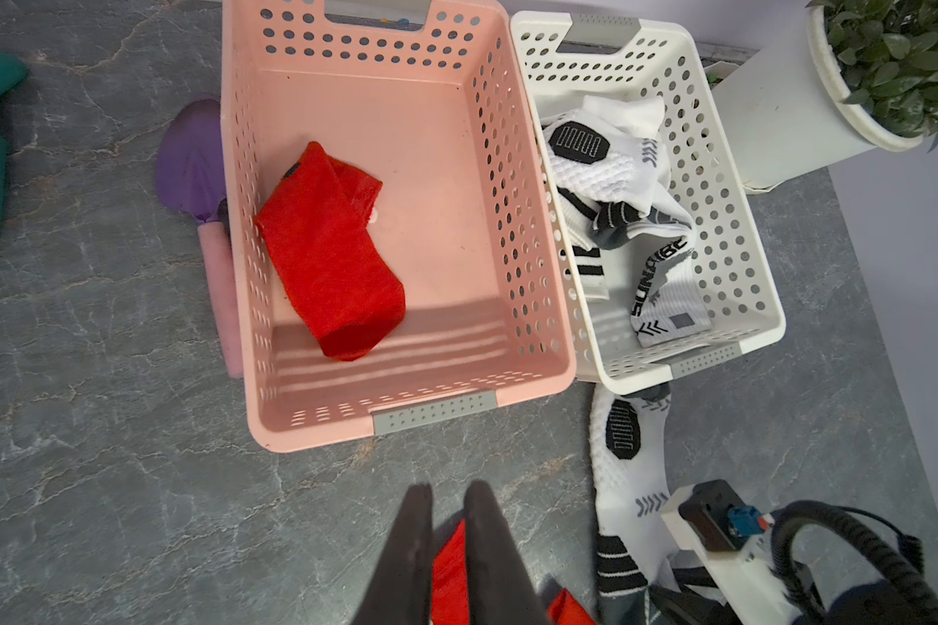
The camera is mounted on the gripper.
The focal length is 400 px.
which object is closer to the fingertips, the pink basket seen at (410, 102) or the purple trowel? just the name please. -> the purple trowel
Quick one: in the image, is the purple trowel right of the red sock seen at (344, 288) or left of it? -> left
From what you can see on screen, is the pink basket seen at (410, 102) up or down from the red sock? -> up
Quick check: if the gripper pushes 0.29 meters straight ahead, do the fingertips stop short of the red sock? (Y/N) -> N
